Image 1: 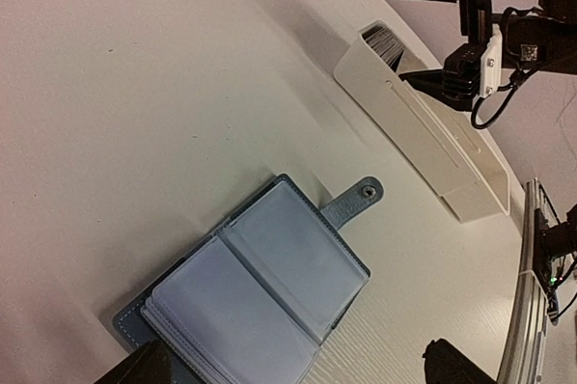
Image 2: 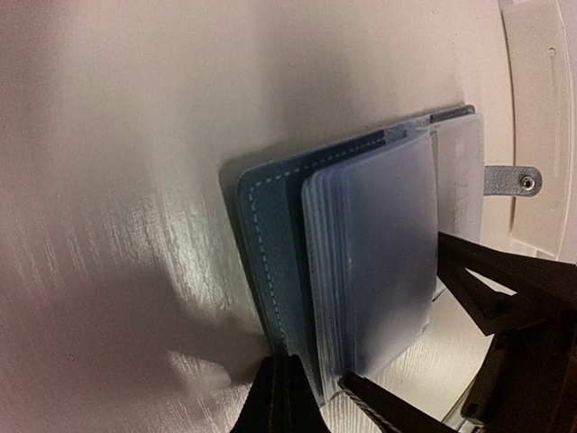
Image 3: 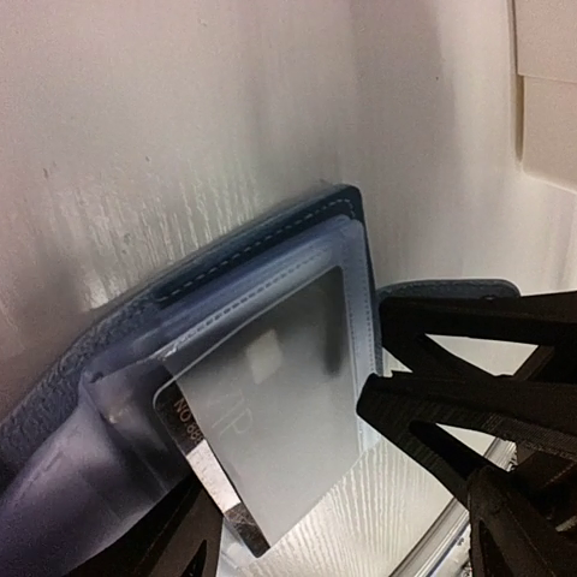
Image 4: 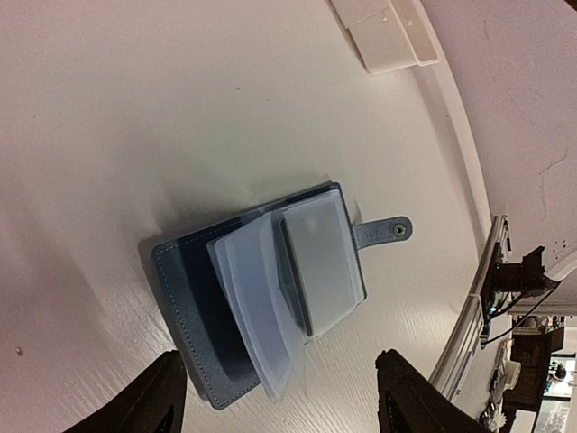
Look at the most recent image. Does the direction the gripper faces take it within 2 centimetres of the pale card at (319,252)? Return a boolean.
false
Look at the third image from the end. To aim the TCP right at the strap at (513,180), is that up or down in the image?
up
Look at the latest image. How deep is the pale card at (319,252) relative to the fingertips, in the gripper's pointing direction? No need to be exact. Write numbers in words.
twelve centimetres
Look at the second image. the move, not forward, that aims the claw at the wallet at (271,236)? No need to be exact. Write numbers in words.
left: zero centimetres; up: five centimetres
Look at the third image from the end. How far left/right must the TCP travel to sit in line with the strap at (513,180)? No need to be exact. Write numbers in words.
right: fourteen centimetres
